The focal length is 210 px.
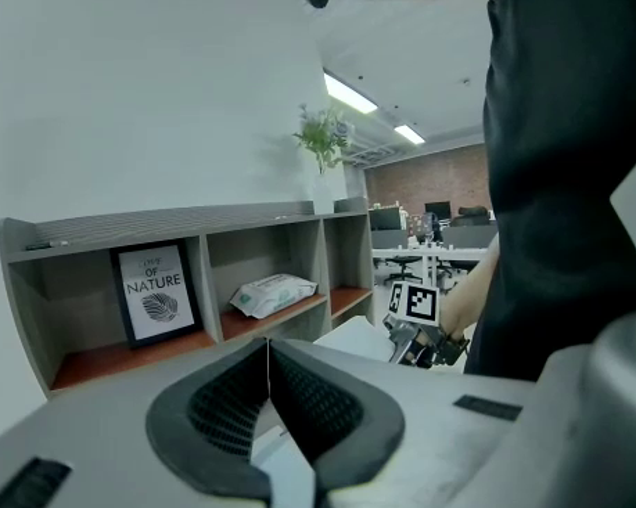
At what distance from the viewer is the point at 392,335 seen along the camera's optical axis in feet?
1.24

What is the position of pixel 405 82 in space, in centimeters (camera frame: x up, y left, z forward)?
(215.2, -124.2, 222.2)

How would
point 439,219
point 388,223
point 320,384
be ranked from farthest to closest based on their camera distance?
point 439,219, point 388,223, point 320,384

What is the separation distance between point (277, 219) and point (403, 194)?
5.22 meters

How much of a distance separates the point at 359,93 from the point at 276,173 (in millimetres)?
1919

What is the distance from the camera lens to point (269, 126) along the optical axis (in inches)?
21.94

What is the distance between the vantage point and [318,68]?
0.74m

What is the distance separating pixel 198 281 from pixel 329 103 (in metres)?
0.87

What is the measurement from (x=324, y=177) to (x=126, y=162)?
542mm

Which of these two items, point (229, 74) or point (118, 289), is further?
point (229, 74)

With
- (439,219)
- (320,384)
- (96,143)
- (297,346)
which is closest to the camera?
(320,384)

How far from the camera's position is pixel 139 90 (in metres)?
0.28

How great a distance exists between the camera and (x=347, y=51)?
1.59 metres

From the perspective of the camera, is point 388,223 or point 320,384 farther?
point 388,223

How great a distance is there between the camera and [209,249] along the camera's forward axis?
17.73 inches

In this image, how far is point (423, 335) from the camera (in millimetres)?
325

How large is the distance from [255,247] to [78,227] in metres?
0.41

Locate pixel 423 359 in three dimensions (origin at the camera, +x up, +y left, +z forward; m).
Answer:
(-0.183, -0.189, 0.349)

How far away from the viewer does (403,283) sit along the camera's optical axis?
0.35 meters

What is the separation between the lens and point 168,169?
0.35 meters

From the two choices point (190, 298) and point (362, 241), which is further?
point (362, 241)

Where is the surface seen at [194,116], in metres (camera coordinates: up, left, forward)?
(0.333, 0.283, 0.384)

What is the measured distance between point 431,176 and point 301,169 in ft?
16.44
